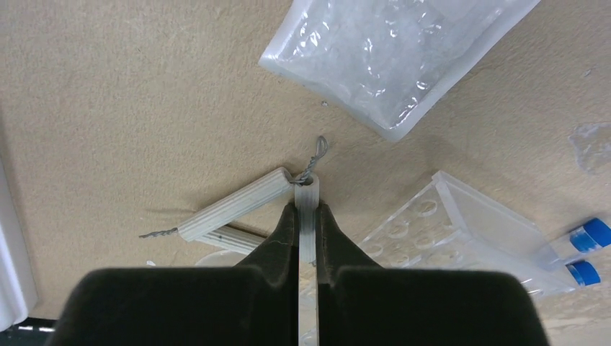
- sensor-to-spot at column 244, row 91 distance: 10.9cm
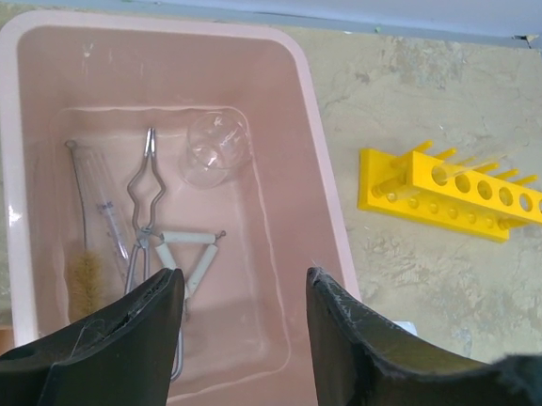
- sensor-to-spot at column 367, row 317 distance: 9.6cm
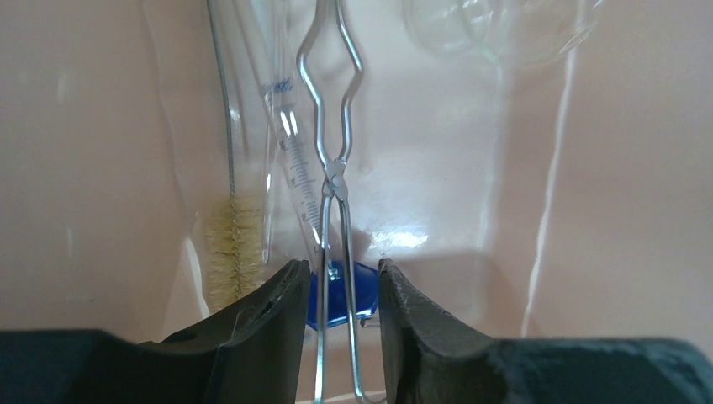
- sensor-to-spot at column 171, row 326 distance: 15.1cm
